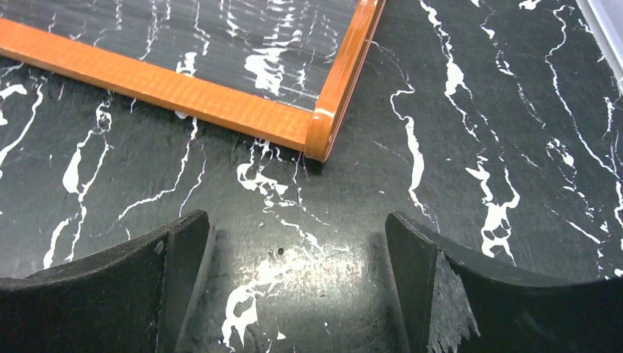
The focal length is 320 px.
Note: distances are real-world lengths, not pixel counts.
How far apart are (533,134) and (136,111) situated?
9.79 inches

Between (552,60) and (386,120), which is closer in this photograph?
(386,120)

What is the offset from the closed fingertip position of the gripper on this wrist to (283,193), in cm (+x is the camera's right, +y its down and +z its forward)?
(-0.8, -1.0, 3.0)

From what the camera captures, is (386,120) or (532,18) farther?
(532,18)

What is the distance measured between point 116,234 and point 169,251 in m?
0.083

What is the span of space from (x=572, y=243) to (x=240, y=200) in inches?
7.22

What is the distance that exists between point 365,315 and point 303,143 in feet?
0.297

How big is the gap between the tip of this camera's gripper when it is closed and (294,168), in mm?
44

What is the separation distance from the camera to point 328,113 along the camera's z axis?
0.498 feet

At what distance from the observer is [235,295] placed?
15.8 centimetres

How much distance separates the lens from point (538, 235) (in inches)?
6.81

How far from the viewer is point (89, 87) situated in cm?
20.3

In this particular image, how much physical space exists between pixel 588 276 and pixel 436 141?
0.346 feet

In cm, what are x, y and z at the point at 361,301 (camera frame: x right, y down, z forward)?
(2.5, 6.0, 15.8)

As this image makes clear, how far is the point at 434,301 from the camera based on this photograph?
9.3cm

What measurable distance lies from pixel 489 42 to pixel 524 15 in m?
0.042

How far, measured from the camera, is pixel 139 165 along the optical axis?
0.184 m

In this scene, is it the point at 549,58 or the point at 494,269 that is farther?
the point at 549,58

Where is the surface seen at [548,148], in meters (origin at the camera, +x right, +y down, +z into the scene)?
(0.146, -0.019, 0.194)

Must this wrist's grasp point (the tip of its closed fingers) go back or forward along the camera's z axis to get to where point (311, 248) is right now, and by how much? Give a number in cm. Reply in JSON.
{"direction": "forward", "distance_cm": 1.8}

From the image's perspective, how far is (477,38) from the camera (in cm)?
22.7

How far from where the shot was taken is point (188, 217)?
0.132m

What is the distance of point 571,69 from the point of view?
218mm

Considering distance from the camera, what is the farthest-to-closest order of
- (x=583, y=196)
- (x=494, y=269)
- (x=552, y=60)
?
(x=552, y=60), (x=583, y=196), (x=494, y=269)

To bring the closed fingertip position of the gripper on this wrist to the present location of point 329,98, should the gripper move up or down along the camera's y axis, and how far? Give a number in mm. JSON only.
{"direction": "up", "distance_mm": 57}

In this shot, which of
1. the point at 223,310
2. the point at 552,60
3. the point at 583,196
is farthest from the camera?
the point at 552,60

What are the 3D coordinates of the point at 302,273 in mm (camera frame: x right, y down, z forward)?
(-5, 48, 163)
